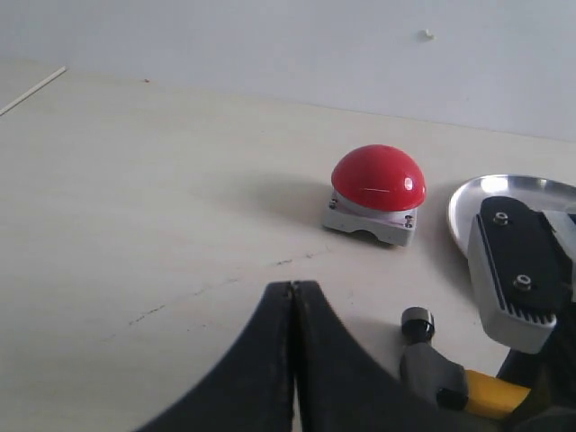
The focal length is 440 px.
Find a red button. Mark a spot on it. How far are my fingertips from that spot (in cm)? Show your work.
Where the fingertips would meet: at (292, 314), depth ~ 12.0 cm
Red button: at (378, 176), depth ~ 41.0 cm
Ahead = object depth - fingertip depth = 41.0 - 12.0 = 29.0 cm
Right of the fingertips ~ 8.4 cm
Down from the fingertips ~ -5.0 cm
Total distance = sqrt(ahead**2 + right**2 + down**2) = sqrt(29.0**2 + 8.4**2 + (-5.0)**2) = 30.6 cm
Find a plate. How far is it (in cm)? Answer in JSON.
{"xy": [463, 211], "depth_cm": 48.0}
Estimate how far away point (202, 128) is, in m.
0.581
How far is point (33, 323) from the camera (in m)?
0.310
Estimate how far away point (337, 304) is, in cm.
35.7
